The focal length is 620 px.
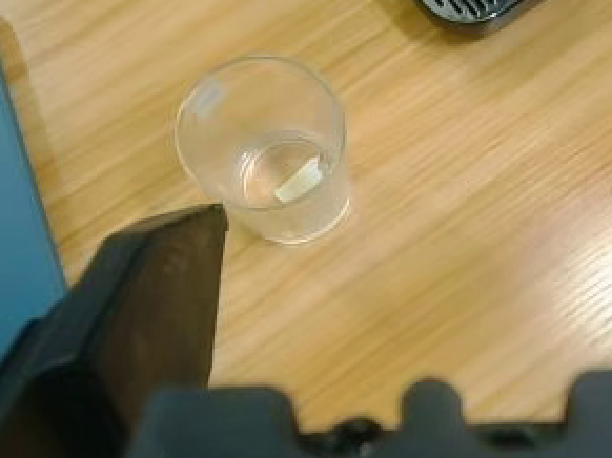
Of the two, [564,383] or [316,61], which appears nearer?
[564,383]

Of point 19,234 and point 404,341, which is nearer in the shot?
point 404,341

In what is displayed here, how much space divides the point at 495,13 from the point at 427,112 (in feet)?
0.213

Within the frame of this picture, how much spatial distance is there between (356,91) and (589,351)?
0.195 metres

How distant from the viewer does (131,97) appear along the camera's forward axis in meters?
0.379

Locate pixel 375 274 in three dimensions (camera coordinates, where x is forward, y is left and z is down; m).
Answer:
(0.337, -0.037, 0.025)

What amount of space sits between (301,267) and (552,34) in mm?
200

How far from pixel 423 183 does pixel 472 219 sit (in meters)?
0.034

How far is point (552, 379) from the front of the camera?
1.018ft

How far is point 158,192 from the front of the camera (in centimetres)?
36.4

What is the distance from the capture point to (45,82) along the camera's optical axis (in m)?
0.388

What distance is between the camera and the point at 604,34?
35.0 cm

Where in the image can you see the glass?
(263, 150)

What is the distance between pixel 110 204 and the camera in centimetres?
36.6

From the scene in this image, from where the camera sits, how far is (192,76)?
377 millimetres

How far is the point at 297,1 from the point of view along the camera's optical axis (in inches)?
14.96

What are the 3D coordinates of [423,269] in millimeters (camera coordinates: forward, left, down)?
(333, -64, 22)
